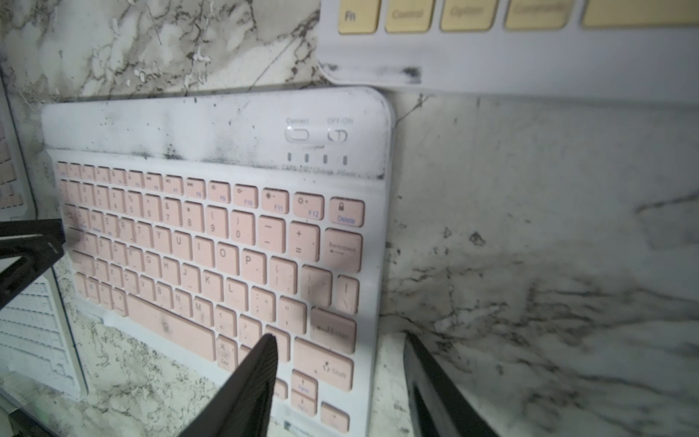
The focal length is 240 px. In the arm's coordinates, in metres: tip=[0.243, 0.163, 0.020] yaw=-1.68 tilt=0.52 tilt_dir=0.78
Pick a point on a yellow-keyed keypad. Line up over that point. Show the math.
Yellow-keyed keypad: pixel (467, 15)
Going straight down, the gripper lands at: (351, 336)
Gap right in the picture ~ 0.036 m
Gap up in the picture ~ 0.107 m
Picture right, in the arm's axes = (cos(yaw), sin(yaw)) = (cos(-1.68), sin(-1.68)) = (-0.109, -0.994)
Picture up, in the arm's axes = (-sin(yaw), cos(yaw)) = (0.994, -0.109)
Move = gap right * picture right + gap up * picture up = 0.036 * (-0.109, -0.994) + 0.107 * (0.994, -0.109) = (0.102, -0.047) m
New position = tip + move = (0.243, 0.163) + (0.102, -0.047) = (0.345, 0.116) m
Length of the move = sqrt(0.102**2 + (-0.047)**2) = 0.112 m
Already lined up (within 0.02 m)? 0.112 >= 0.02, so no
